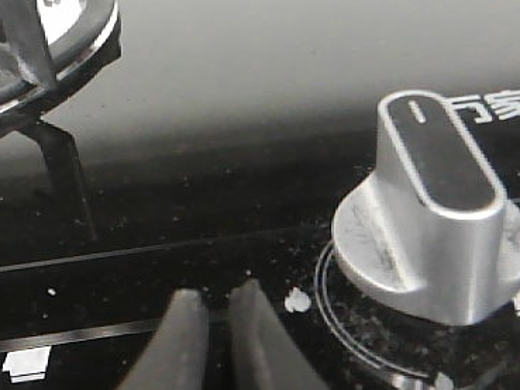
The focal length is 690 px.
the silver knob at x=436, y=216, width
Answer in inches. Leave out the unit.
1.5
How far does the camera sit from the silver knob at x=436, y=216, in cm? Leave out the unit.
12.6
